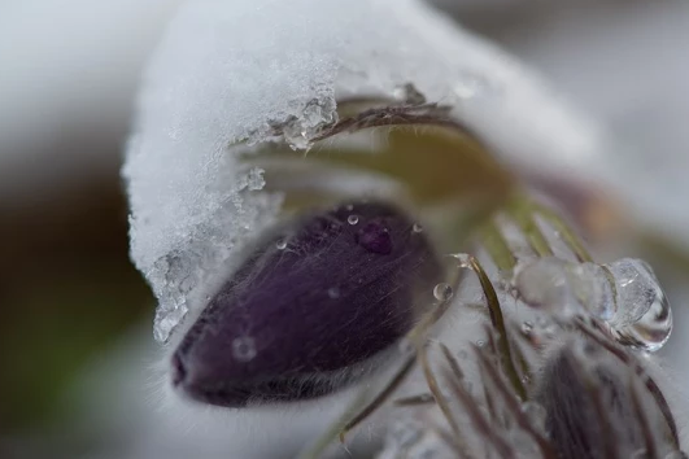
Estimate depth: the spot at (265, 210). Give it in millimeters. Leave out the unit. 141
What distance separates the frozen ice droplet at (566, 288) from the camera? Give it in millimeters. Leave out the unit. 129
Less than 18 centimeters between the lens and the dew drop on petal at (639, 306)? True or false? True.
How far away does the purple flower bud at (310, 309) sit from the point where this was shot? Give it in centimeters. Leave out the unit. 12.8
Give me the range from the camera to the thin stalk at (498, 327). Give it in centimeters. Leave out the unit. 13.2
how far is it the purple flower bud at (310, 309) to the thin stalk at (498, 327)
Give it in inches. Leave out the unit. 0.7
